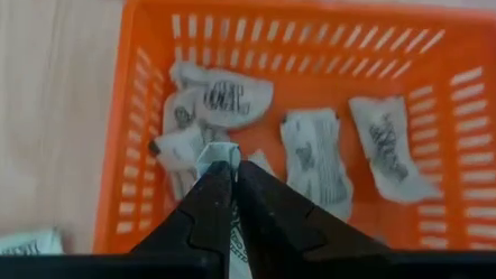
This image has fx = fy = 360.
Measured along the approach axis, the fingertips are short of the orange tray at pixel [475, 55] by 5.1 cm.
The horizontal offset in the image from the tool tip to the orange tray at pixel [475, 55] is 10.5 cm to the right.
